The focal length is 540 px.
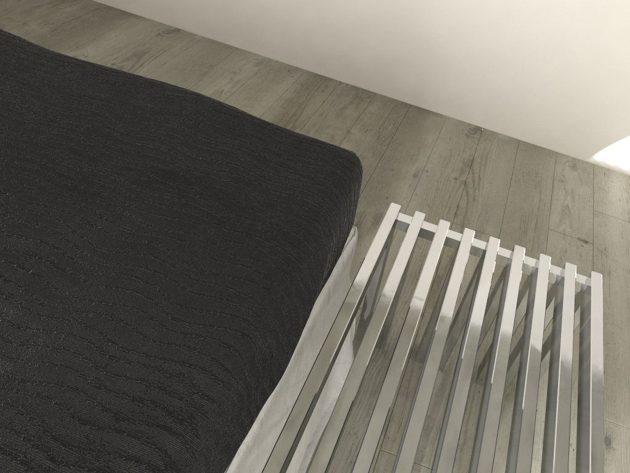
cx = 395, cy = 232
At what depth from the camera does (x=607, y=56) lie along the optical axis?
8.28ft

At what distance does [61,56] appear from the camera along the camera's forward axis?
124 cm

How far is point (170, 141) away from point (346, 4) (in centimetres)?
190

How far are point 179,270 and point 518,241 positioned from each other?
1.68 meters

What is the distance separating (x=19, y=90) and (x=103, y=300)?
613mm

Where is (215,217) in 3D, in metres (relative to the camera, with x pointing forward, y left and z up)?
(0.96, 0.32, 0.03)

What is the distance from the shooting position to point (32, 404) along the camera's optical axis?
673 mm

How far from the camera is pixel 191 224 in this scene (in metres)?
0.94

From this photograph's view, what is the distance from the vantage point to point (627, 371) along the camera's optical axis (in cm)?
191

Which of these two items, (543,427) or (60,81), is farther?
(543,427)

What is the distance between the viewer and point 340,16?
2.76m

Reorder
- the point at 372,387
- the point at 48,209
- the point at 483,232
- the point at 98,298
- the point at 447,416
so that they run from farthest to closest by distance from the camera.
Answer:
1. the point at 483,232
2. the point at 372,387
3. the point at 447,416
4. the point at 48,209
5. the point at 98,298

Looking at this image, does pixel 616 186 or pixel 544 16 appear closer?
pixel 544 16

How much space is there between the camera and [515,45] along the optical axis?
8.56ft

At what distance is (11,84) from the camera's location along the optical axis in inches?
44.2

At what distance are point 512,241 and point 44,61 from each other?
1737mm

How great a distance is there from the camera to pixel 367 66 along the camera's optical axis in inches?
114

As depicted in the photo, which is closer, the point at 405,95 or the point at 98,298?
the point at 98,298

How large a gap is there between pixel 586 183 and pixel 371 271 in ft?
5.99

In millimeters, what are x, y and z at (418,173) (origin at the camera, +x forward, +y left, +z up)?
(2514, -105, 276)

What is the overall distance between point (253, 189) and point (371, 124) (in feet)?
5.77

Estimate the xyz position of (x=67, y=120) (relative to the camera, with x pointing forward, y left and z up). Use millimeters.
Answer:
(1082, 659, 225)

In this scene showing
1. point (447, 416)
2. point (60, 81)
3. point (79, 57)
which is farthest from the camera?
point (79, 57)
